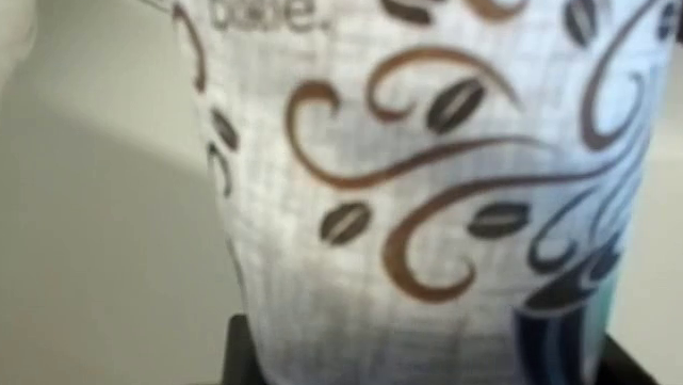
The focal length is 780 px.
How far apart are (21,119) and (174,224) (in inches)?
4.62

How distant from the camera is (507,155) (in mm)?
105

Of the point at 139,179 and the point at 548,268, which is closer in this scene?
the point at 548,268

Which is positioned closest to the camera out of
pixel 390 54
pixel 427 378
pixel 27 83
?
pixel 390 54

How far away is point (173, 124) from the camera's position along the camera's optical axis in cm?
49.3

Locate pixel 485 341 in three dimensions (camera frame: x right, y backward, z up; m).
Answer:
(0.022, -0.119, -0.023)

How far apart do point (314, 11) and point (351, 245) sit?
0.109ft

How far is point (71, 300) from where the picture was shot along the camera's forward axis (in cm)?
49.5

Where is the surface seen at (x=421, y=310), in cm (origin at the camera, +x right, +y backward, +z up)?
(1.2, -11.5, -1.7)

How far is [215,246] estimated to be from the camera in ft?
1.638

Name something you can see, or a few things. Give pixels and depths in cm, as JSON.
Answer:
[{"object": "paper cup", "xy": [428, 145], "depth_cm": 10.3}]

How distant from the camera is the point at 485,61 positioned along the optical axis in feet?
0.320

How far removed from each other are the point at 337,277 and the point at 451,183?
2.1cm

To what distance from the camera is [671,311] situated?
517 millimetres

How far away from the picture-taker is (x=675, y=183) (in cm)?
51.1

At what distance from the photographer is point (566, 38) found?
3.87 inches

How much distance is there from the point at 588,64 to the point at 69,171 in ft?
1.443

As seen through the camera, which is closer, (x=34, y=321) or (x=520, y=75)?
(x=520, y=75)
